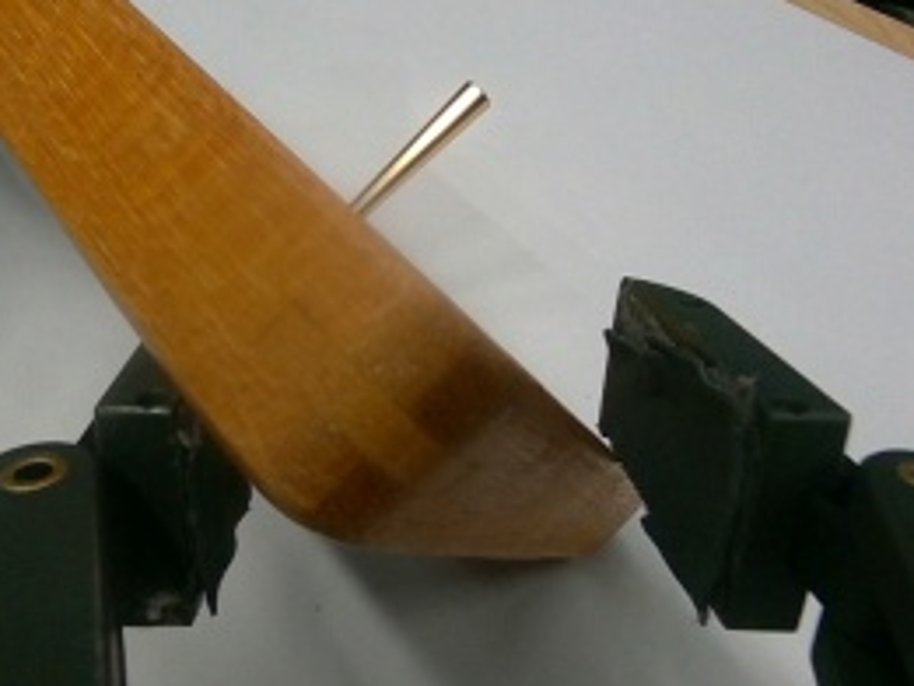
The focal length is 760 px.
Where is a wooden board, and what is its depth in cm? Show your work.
Location: (397, 435)
Edges: (125, 310), (280, 144)
Span in pixels = sqrt((280 - 125)^2 + (310 - 144)^2) = 227 px
True span ≈ 2.1 cm
Depth = focal length * true span / span in pixels = 760 * 2.1 / 227 = 7.0 cm
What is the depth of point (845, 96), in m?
0.295
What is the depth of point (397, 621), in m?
0.140
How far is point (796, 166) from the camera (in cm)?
25.7
